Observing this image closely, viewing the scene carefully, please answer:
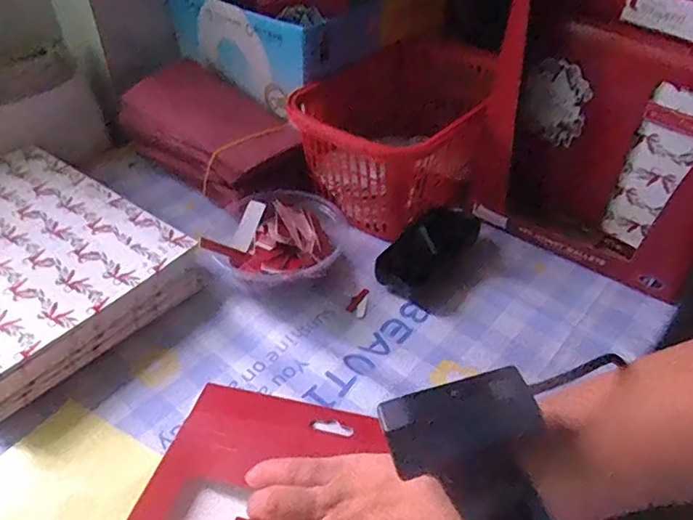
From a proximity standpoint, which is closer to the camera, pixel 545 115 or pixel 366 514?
pixel 366 514

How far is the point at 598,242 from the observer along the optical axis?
0.50 metres

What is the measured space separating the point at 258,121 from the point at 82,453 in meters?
0.34

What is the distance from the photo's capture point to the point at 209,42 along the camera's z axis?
1.917ft

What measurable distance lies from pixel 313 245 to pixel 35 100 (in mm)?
374

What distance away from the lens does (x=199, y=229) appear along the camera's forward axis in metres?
0.52

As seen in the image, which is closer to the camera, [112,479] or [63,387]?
[112,479]

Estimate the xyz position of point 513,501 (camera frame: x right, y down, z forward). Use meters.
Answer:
(0.077, 0.110, 0.248)

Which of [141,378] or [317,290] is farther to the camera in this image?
[317,290]

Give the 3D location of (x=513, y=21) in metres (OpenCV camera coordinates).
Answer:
(0.128, -0.183, 0.416)

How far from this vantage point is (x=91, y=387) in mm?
389

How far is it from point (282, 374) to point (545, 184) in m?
0.30

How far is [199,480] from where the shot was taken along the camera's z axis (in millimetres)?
341

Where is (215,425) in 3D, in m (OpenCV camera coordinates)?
(-0.089, 0.113, 0.369)

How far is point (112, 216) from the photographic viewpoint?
0.46 metres

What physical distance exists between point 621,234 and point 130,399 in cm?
42.5

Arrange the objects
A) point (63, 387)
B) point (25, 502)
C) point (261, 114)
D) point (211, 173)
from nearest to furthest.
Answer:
point (25, 502) < point (63, 387) < point (211, 173) < point (261, 114)

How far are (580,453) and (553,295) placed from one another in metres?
0.22

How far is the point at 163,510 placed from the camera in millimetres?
329

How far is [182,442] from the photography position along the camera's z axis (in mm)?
360

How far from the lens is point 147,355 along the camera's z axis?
1.349ft

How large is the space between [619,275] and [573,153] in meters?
0.11

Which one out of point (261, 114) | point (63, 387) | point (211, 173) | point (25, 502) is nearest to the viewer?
point (25, 502)
